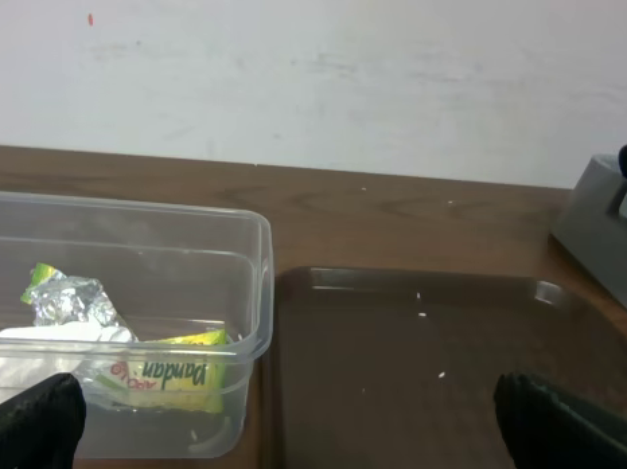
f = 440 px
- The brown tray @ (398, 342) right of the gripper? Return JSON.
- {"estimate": true}
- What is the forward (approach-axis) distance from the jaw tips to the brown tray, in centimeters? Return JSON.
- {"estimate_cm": 20.2}
